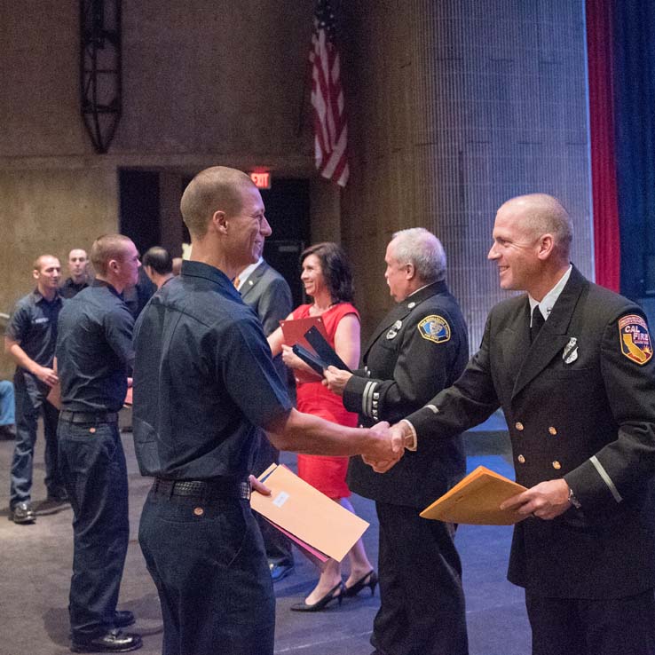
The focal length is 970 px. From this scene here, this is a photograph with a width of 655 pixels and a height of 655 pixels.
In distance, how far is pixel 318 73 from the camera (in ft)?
34.1

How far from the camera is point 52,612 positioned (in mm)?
4570

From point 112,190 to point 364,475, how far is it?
803 cm

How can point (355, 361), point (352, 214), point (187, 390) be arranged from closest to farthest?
point (187, 390), point (355, 361), point (352, 214)

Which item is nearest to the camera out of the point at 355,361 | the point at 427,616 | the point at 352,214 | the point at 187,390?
the point at 187,390

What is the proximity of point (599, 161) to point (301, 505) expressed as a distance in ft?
18.4

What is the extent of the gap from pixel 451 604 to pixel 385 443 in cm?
103

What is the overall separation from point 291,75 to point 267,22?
65 cm

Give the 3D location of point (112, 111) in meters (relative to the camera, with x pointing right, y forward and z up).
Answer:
(-2.38, 10.73, 2.39)

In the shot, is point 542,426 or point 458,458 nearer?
point 542,426

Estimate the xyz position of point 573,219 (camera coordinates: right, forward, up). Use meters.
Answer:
(2.22, 8.76, 0.97)

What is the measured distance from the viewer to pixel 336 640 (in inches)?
161

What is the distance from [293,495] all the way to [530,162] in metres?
6.37

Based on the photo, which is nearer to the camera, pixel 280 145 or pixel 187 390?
pixel 187 390

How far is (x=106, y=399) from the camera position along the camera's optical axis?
4105 mm

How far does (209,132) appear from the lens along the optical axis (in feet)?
36.2

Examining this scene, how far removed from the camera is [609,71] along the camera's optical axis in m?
7.70

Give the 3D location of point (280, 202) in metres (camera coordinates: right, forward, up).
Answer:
(-0.60, 12.45, 1.60)

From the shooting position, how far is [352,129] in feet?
35.1

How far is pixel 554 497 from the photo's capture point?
2.38 metres

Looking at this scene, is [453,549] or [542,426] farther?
[453,549]

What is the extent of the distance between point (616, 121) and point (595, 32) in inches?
31.6

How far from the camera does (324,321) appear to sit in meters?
4.62
